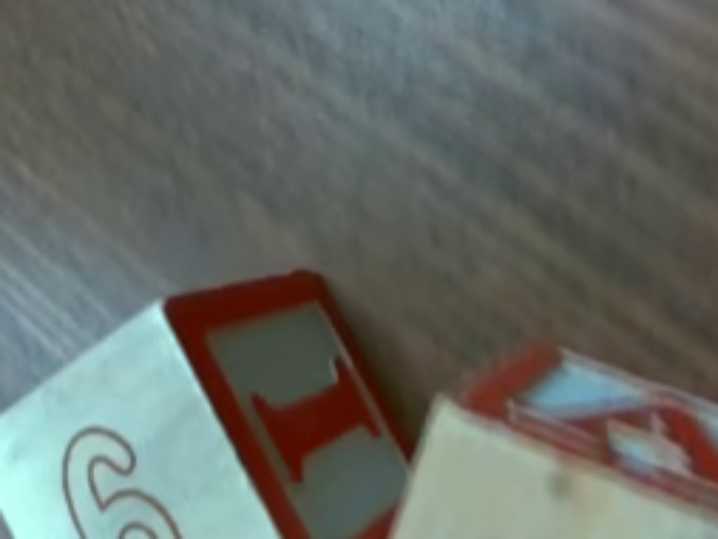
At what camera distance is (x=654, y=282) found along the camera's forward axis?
0.299 feet

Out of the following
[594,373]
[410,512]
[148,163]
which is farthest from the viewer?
[148,163]

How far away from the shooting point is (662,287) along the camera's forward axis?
9.1cm

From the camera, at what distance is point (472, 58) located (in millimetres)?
96

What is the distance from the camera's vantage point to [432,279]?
0.328 ft

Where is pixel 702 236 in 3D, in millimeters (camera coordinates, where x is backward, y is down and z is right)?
(-89, -3, 31)

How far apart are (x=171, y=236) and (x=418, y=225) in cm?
3.2

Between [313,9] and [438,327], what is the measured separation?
0.121 feet

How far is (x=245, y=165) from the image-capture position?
0.108 metres

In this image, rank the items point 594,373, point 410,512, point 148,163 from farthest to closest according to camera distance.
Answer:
point 148,163
point 594,373
point 410,512

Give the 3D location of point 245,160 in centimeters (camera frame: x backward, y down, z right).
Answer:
(-10.8, -1.3, -1.3)

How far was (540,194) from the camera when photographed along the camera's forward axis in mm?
95

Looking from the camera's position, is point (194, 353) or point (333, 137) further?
point (333, 137)

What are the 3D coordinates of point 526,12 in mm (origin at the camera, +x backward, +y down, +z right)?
(-94, -24, 16)

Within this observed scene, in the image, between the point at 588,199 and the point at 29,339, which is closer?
the point at 588,199

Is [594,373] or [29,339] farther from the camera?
[29,339]

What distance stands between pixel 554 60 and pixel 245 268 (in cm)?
4.1

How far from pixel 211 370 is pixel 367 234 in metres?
0.029

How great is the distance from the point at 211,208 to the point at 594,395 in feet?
0.164

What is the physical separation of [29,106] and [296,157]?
0.134ft

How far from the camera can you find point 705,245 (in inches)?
3.50

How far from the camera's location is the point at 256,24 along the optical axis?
0.346ft

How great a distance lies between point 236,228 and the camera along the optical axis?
0.358ft
